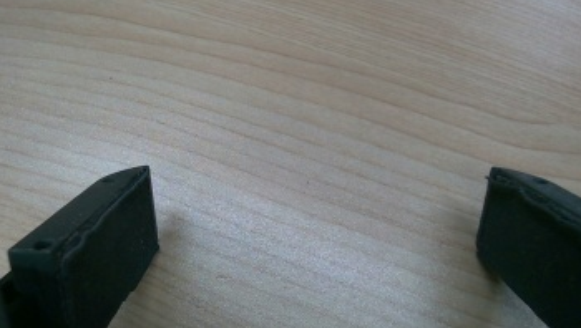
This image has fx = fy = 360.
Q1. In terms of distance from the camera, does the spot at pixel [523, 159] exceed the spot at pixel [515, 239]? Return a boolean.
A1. True

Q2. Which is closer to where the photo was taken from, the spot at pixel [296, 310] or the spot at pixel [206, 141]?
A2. The spot at pixel [296, 310].

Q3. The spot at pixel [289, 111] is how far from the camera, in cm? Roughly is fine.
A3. 12 cm.

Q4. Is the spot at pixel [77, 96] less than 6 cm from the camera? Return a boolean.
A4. False

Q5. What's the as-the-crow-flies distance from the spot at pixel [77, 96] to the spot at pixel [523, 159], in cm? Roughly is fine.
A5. 15 cm.

